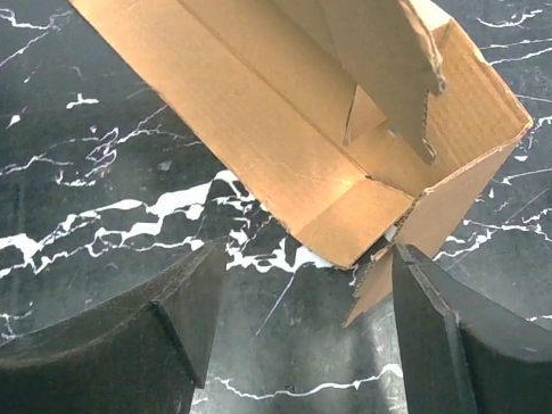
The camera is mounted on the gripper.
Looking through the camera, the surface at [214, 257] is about 14.1 centimetres away.
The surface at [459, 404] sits 7.4 centimetres from the camera.
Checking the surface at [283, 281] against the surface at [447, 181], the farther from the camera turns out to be the surface at [283, 281].
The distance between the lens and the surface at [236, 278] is 22.6 centimetres.
